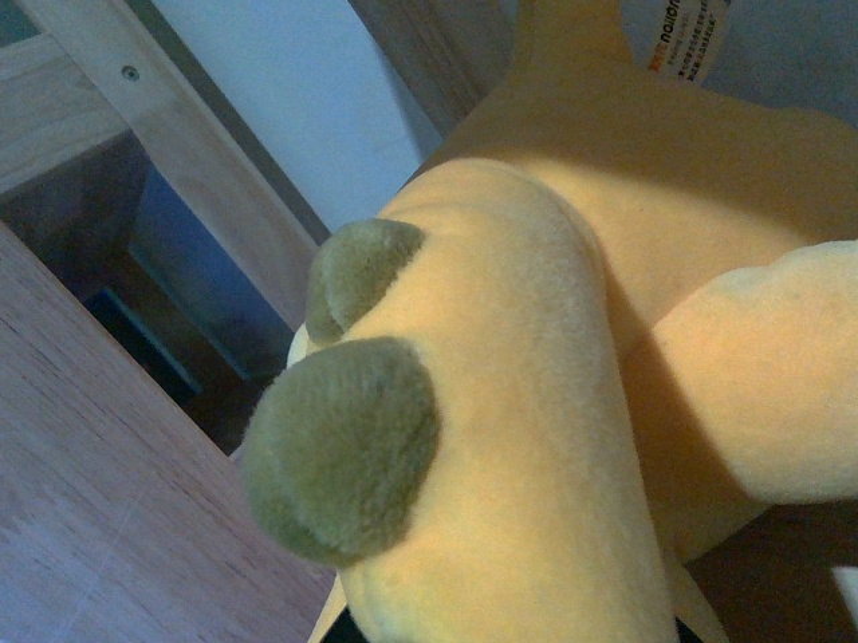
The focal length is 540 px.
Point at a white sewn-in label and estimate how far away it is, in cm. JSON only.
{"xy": [687, 30], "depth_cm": 16.3}
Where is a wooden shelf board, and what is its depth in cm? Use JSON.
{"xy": [94, 484], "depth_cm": 14.3}
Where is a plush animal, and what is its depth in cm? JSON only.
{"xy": [538, 441], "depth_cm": 5.9}
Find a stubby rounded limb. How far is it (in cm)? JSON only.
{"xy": [763, 387], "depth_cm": 9.5}
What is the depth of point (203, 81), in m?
0.44
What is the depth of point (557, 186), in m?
0.11
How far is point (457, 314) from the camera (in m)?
0.06
